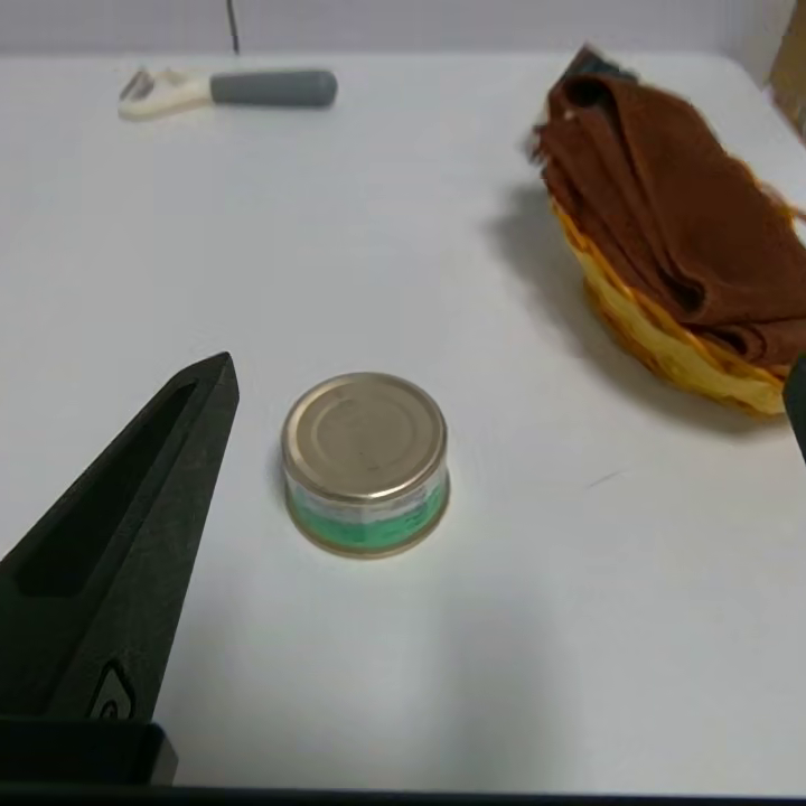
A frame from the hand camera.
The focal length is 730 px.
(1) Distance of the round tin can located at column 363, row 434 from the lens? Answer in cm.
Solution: 26 cm
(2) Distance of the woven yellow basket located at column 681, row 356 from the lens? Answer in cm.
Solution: 30 cm
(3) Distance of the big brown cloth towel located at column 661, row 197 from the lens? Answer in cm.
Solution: 30 cm
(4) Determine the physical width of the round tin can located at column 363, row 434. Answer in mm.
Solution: 57 mm
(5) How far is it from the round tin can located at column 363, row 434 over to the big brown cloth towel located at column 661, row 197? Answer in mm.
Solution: 160 mm
